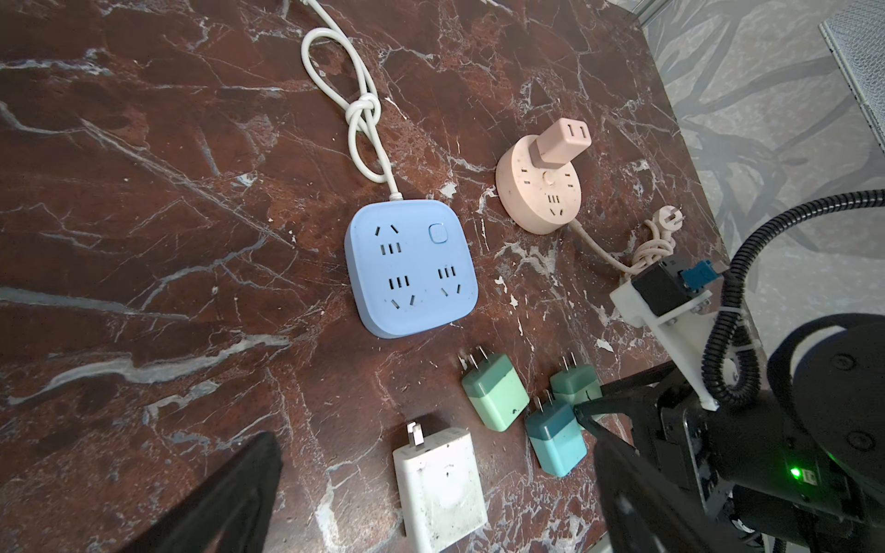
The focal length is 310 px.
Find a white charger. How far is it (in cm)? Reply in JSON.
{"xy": [438, 475], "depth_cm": 20.9}
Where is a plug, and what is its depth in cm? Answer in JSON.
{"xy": [493, 386], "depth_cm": 24.9}
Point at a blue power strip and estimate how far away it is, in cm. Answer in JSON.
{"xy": [410, 261], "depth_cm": 24.0}
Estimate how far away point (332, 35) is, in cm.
28.2
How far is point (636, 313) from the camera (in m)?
0.230
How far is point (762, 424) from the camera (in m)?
0.179
